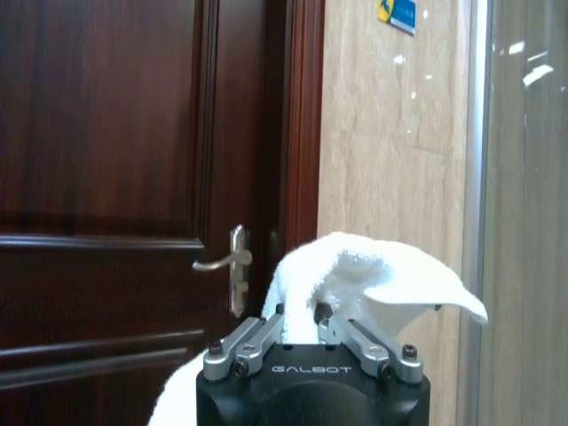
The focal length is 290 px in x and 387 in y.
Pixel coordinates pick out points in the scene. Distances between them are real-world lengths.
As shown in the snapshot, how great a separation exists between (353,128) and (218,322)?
0.43 meters

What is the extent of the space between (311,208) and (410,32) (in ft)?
1.42

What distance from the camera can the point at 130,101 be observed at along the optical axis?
54.1 centimetres

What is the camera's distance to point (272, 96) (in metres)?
0.62

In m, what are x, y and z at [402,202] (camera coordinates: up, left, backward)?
(0.021, -0.280, -0.693)

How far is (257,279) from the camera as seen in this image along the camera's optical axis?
63.1 cm

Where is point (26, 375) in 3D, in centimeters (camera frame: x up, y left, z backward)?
(-20.4, 43.7, -48.4)

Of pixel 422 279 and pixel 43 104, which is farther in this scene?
pixel 43 104

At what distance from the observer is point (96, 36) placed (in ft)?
1.70

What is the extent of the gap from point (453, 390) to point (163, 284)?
0.77 m

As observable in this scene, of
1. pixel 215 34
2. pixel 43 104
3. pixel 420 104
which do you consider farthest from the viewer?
pixel 420 104

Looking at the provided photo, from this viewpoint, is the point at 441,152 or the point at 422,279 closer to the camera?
the point at 422,279

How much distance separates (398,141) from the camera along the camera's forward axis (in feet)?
2.25

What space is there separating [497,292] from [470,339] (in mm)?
117

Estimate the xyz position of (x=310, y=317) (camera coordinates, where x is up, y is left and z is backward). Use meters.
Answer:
(-0.048, -0.015, -0.181)

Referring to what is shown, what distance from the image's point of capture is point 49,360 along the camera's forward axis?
19.55 inches

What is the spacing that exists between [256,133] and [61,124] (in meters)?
0.35

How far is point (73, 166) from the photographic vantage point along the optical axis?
508 mm

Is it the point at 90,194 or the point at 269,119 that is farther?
the point at 269,119

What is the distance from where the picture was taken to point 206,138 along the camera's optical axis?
1.952 feet

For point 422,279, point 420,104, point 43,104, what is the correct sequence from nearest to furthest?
point 422,279, point 43,104, point 420,104

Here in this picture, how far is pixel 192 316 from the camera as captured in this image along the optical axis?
0.59 meters

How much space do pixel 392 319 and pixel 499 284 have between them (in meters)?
0.71
